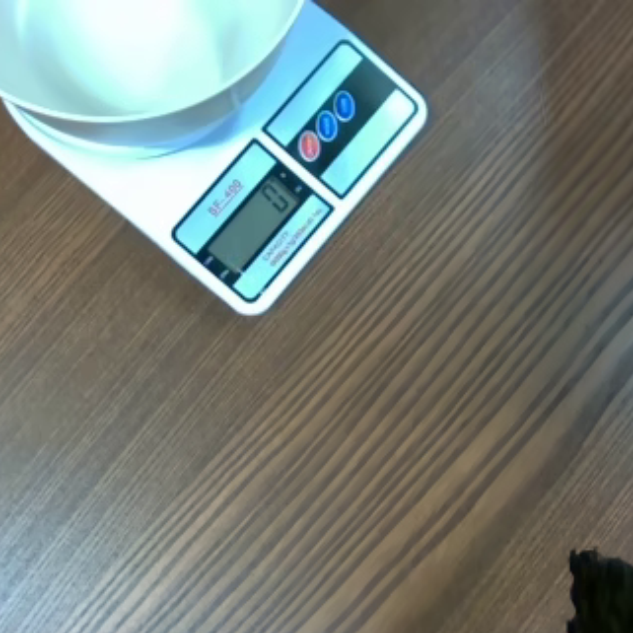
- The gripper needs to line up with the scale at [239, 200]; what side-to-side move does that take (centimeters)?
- 2.5 cm left
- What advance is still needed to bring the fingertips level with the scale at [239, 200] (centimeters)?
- 25.7 cm
